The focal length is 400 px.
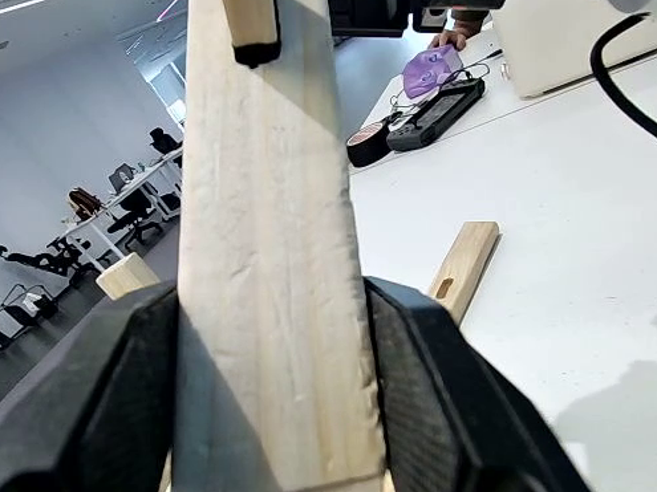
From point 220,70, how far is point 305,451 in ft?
0.304

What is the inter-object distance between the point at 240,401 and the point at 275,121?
0.066 m

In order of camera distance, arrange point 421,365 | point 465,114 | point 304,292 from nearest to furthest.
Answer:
point 421,365 → point 304,292 → point 465,114

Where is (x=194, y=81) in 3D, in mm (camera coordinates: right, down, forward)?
(-34, -42, 104)

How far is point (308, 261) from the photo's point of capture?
0.278 ft

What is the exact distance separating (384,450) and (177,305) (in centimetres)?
4.9

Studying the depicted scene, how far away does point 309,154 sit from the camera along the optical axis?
0.097 meters

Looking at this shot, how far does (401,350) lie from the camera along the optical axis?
0.068 m

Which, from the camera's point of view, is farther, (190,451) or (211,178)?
(211,178)

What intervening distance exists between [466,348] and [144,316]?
0.174 ft

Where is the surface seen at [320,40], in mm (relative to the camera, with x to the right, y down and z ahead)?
(-2, -54, 110)

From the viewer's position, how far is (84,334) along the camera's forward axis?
6.1cm

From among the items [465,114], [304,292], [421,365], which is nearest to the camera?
[421,365]

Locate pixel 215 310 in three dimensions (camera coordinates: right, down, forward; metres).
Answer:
(-0.023, 0.013, 0.080)

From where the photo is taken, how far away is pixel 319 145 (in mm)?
98

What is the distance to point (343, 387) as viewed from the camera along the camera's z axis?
74 millimetres

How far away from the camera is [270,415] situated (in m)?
0.072

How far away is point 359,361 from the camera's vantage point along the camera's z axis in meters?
0.076

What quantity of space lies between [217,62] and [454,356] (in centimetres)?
9.2

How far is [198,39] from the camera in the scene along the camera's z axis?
0.110 meters

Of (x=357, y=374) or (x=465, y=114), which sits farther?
(x=465, y=114)

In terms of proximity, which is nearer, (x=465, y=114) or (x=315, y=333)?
(x=315, y=333)
